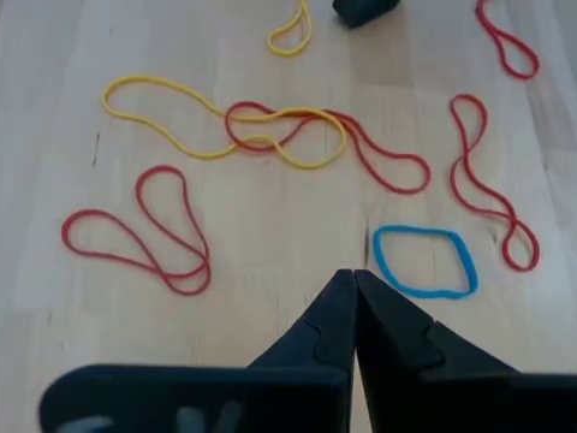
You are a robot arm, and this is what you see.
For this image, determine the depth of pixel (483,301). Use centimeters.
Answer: 23.0 centimeters
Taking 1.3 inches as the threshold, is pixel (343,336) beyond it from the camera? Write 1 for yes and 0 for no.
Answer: 1
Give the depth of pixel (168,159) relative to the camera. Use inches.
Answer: 9.4 inches
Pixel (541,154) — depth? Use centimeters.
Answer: 27.3 centimeters
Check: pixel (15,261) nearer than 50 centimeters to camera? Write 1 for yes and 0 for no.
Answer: 1
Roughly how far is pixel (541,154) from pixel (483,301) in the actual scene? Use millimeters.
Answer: 124 millimeters
